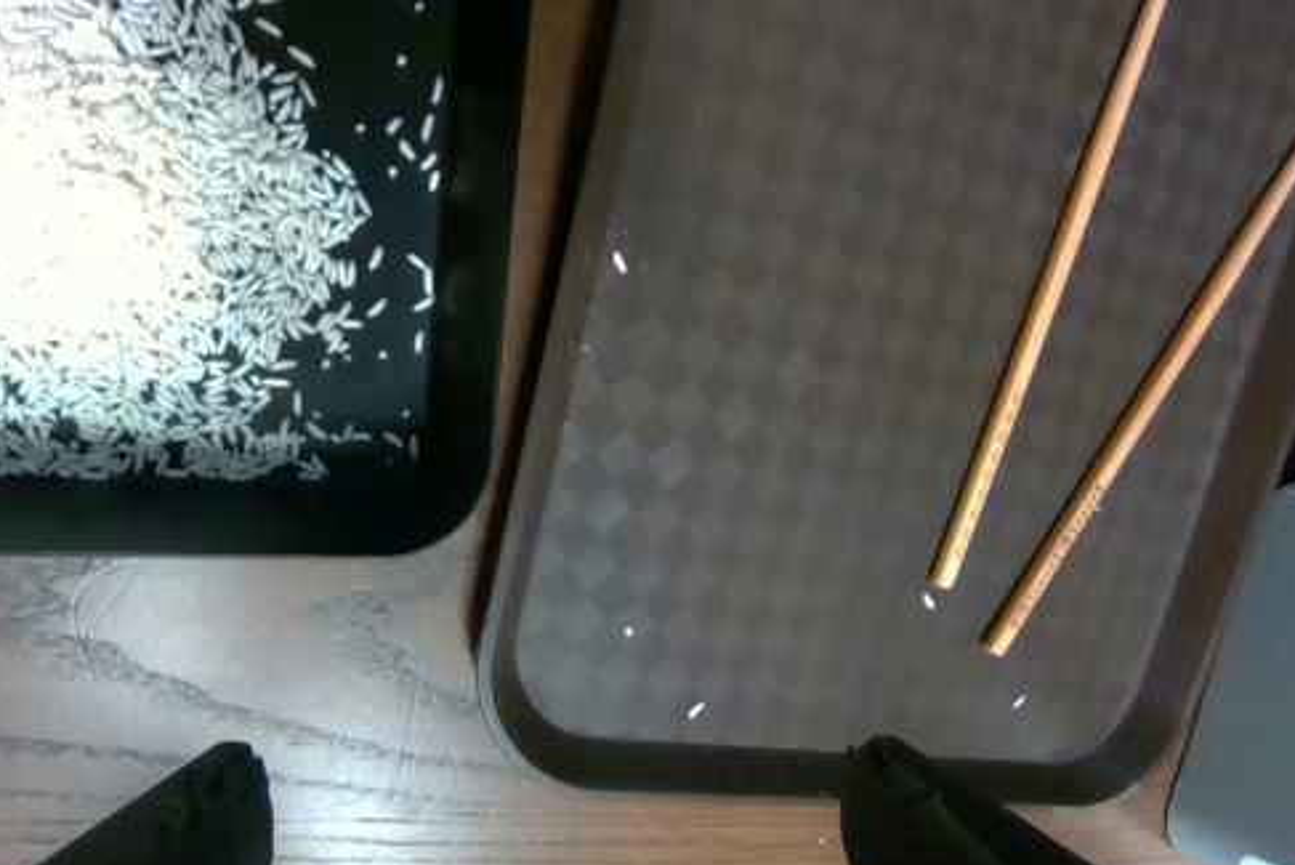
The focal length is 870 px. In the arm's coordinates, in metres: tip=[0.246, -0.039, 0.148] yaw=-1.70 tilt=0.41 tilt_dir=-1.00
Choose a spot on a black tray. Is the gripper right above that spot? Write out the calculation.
Black tray: pixel (392, 504)
Spot straight below the gripper: (386, 522)
Error right in the image ≈ 0.004 m
Error up in the image ≈ 0.000 m
Image right, in the arm's axes = (cos(yaw), sin(yaw)) = (cos(-1.70), sin(-1.70)) = (-0.129, -0.992)
Image up, in the arm's axes = (-sin(yaw), cos(yaw)) = (0.992, -0.129)
Move = error right · image right + error up · image up = 0.004 · (-0.129, -0.992) + 0.000 · (0.992, -0.129) = (-0.001, -0.004) m
Target = tip + move = (0.246, -0.039) + (-0.001, -0.004) = (0.245, -0.043) m
Length of the move = √((-0.001)² + (-0.004)²) = 0.004 m
Lined up (within 0.02 m)? 0.004 < 0.02, so yes
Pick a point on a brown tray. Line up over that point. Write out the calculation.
Brown tray: pixel (841, 142)
Spot straight below the gripper: (386, 522)
Error right in the image ≈ 0.140 m
Error up in the image ≈ 0.101 m
Image right, in the arm's axes = (cos(yaw), sin(yaw)) = (cos(-1.70), sin(-1.70)) = (-0.129, -0.992)
Image up, in the arm's axes = (-sin(yaw), cos(yaw)) = (0.992, -0.129)
Move = error right · image right + error up · image up = 0.140 · (-0.129, -0.992) + 0.101 · (0.992, -0.129) = (0.082, -0.152) m
Target = tip + move = (0.246, -0.039) + (0.082, -0.152) = (0.328, -0.191) m
Length of the move = √(0.082² + (-0.152)²) = 0.173 m
Lined up before moving (within 0.02 m)? 0.173 ≥ 0.02, so no
